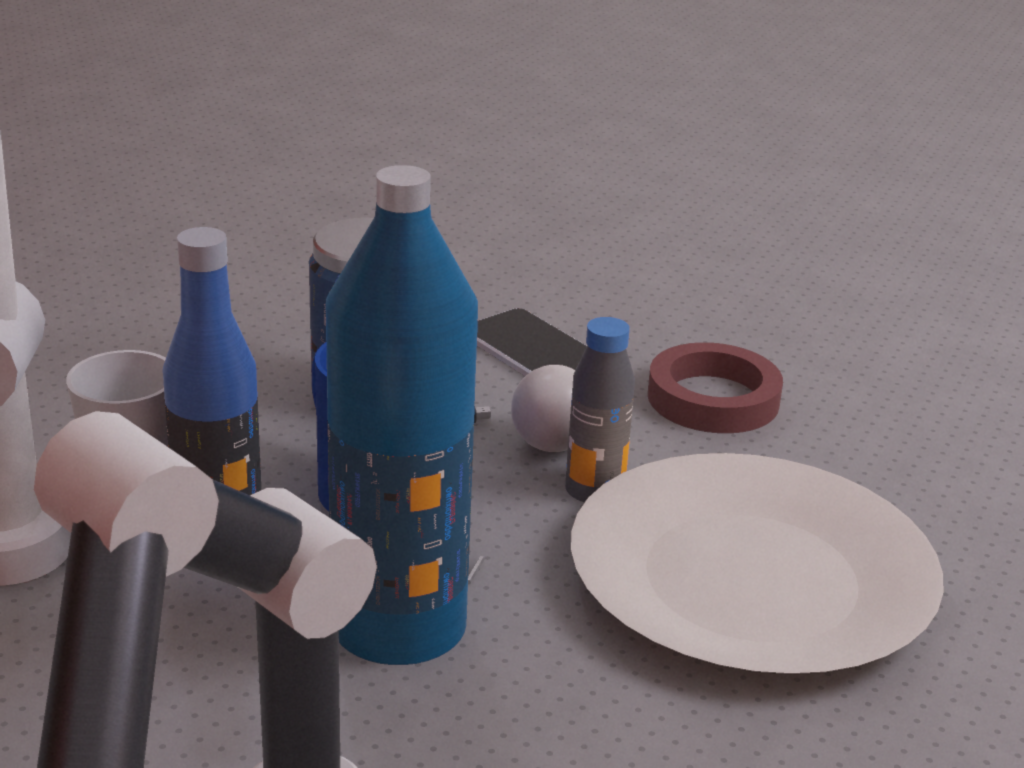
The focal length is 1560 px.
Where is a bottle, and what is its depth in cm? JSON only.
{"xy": [403, 424], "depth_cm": 89.2}
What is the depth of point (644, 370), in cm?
132.6
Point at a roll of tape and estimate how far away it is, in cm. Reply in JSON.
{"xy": [713, 407], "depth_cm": 123.0}
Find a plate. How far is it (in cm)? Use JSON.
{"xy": [757, 563], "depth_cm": 108.4}
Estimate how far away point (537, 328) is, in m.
1.366
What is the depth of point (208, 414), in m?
1.001
